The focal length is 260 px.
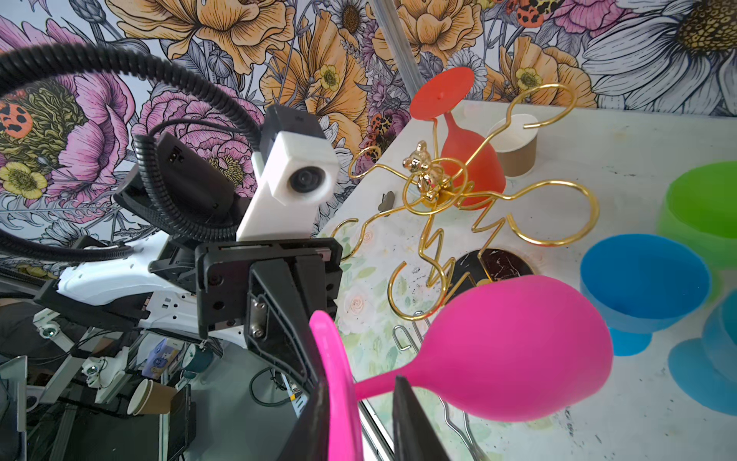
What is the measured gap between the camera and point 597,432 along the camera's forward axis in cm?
31.9

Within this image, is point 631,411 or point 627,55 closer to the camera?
point 631,411

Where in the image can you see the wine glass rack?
(438,187)

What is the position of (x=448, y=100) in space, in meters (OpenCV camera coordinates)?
(0.097, -0.150, 0.287)

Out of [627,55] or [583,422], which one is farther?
[627,55]

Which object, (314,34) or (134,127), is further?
(314,34)

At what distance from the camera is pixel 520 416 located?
132 millimetres

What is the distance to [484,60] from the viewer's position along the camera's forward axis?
0.636 meters

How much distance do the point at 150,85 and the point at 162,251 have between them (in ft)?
1.491

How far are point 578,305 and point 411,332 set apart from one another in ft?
1.247

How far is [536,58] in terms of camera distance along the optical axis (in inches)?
21.60

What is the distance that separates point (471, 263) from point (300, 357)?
0.425m

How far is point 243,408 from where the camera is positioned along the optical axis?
65.1 cm

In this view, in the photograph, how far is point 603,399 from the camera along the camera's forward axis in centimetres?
32.9

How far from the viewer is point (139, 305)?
368 millimetres

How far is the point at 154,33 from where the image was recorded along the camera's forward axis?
0.504 metres

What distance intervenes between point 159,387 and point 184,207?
867 mm

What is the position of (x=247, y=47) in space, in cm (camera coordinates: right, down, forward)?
(-26.0, -42.0, 58.8)
